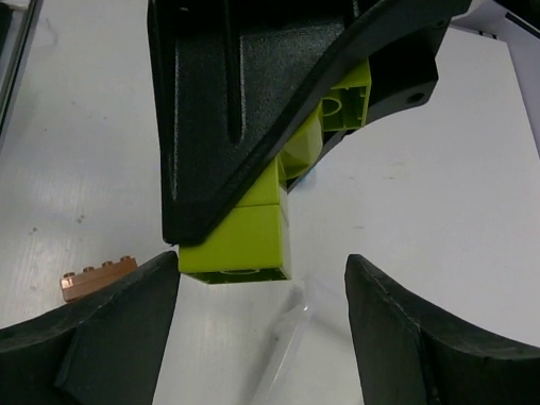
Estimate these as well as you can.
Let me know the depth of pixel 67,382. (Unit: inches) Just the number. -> 2.8
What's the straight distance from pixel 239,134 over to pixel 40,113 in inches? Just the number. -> 15.4
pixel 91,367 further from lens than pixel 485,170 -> No
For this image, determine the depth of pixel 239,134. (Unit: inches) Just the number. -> 4.9
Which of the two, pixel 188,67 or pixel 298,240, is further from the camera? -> pixel 298,240
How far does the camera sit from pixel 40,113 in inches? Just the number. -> 17.1
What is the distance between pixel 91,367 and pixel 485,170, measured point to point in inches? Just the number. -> 23.6
